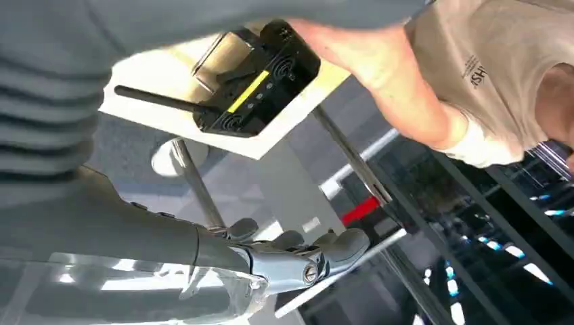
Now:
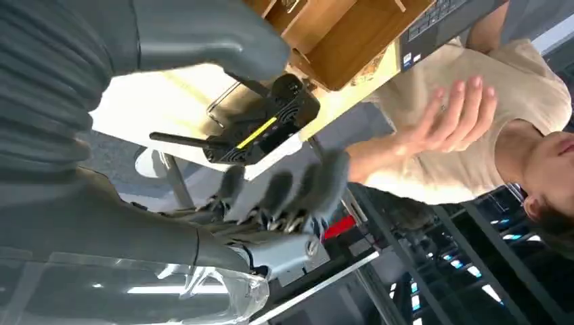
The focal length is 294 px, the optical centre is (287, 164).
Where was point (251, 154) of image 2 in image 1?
[248, 122]
